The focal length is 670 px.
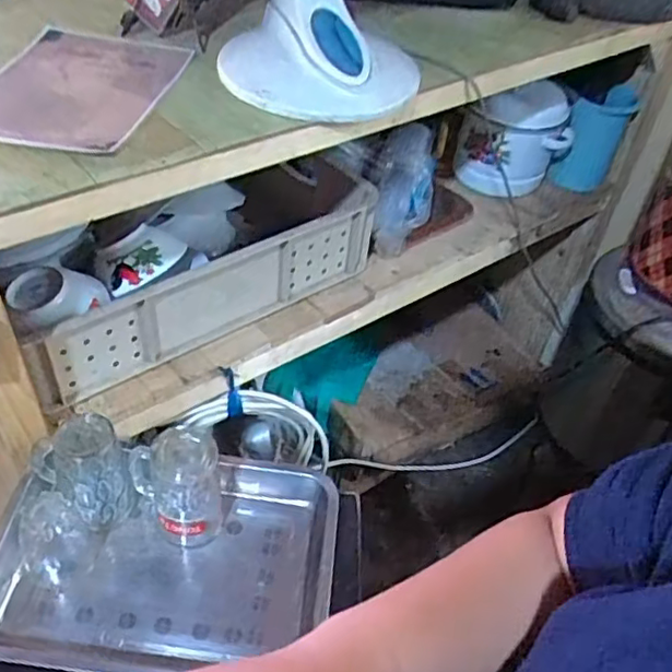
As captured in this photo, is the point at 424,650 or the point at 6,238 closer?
the point at 424,650

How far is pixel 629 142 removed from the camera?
1420mm

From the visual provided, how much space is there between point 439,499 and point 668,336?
750 millimetres

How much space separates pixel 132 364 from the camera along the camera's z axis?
0.900 meters

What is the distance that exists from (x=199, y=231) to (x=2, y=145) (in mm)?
435

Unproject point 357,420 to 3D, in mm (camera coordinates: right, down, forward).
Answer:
(44, 194, 1486)

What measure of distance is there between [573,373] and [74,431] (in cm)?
87.5

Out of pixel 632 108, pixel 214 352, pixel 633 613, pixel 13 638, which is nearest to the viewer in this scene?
pixel 633 613

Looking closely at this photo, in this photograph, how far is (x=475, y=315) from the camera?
1741mm

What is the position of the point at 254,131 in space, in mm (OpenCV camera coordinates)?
(-95, -226, 768)

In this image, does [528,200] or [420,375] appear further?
[420,375]

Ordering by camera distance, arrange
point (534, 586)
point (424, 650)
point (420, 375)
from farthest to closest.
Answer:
point (420, 375) > point (534, 586) > point (424, 650)

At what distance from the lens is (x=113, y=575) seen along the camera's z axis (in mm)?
670

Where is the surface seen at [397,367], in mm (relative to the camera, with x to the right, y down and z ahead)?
(145, 86, 1669)

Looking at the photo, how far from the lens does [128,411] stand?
86.1 centimetres

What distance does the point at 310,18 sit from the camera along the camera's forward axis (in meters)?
0.840

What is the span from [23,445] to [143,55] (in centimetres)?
51.1

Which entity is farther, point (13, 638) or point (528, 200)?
point (528, 200)

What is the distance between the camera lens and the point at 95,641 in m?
0.611

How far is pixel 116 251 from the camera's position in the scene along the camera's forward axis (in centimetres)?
90.7

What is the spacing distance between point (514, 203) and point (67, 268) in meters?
0.886

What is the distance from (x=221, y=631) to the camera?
24.99 inches

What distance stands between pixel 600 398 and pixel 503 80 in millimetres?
523
